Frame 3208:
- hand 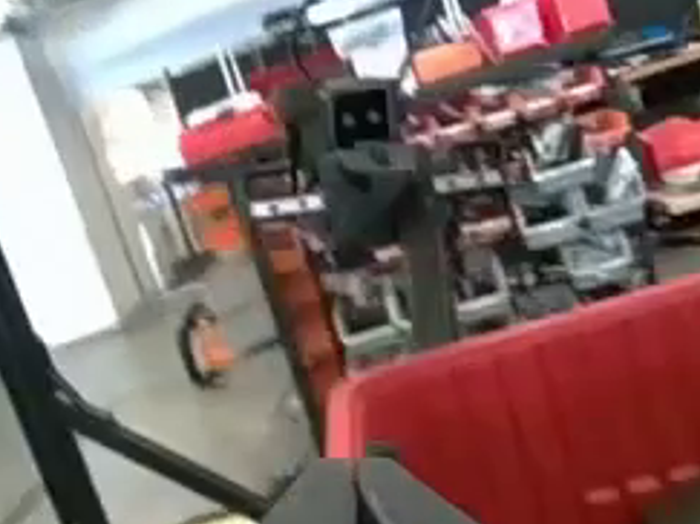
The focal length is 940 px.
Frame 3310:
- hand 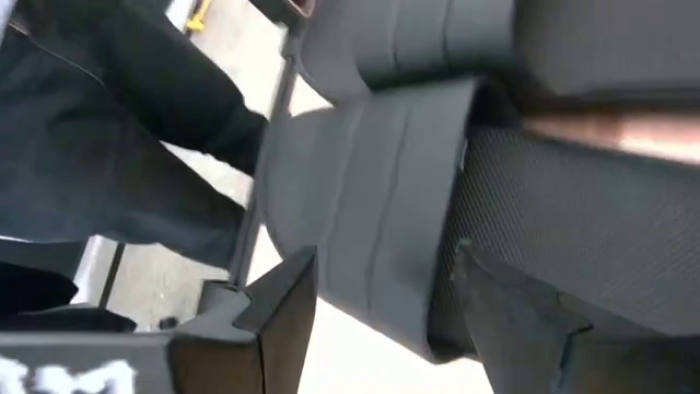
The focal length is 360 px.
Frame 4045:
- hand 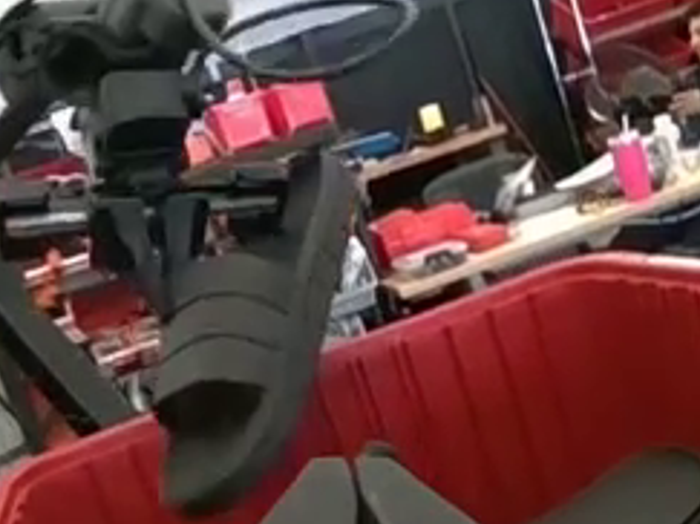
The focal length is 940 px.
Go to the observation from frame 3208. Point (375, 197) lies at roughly 0.61 m from the camera.
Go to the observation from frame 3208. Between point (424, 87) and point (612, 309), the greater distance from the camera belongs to point (424, 87).
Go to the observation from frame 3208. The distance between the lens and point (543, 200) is 2.42 m.
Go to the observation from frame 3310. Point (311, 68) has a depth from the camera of 0.24 m.
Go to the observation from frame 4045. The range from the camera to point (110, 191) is 0.56 m.
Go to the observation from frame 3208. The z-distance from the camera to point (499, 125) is 2.45 m.
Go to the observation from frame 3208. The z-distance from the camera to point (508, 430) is 0.71 m.
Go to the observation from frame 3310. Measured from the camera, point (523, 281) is 0.08 m away.
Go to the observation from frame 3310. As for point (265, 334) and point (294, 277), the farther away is point (294, 277).
